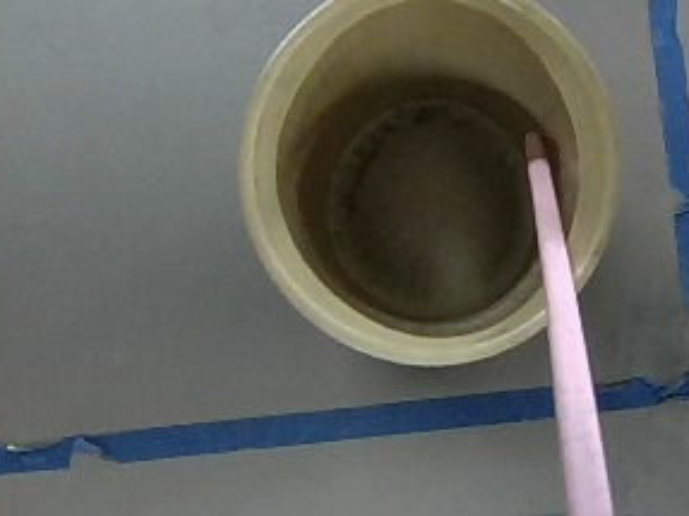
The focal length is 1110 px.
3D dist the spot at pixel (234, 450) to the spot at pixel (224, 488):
1.2 cm
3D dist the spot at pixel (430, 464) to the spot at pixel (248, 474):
5.9 cm
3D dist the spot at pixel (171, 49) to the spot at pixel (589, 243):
19.0 cm
